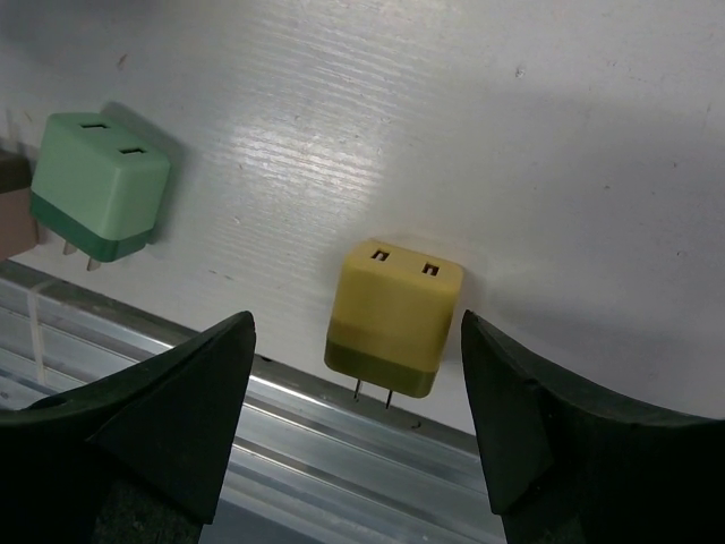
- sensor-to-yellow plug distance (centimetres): 15
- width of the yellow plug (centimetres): 4
